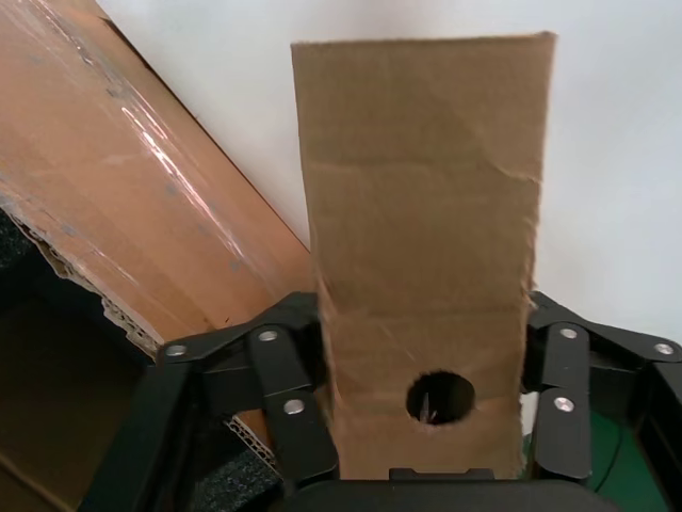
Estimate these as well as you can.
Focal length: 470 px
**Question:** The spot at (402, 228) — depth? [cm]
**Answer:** Roughly 11.3 centimetres.

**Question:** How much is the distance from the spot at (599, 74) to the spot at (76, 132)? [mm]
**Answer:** Estimated: 290 millimetres.

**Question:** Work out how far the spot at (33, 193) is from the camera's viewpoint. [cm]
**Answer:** 15.5 centimetres or so.

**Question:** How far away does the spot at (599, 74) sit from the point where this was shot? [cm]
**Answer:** Depth: 28.1 centimetres.

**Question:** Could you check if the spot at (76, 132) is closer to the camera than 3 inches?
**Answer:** No

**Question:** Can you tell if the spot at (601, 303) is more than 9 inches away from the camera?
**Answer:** Yes

